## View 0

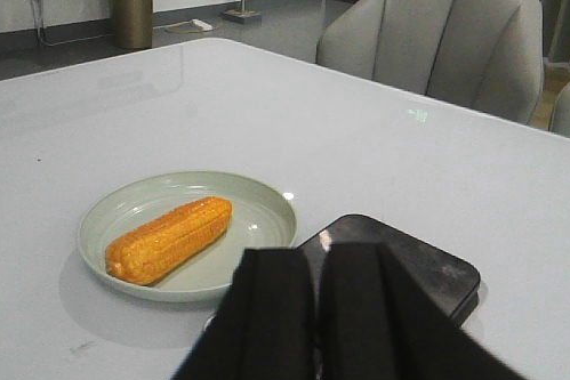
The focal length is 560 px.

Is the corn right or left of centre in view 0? left
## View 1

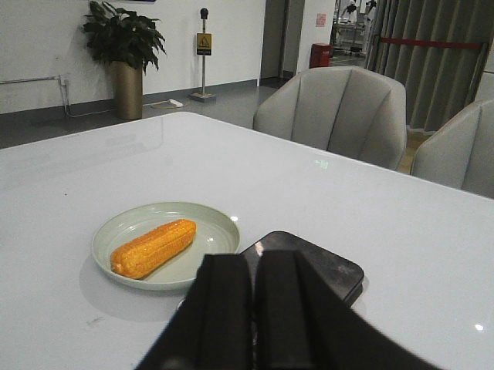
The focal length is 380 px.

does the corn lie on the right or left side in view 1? left
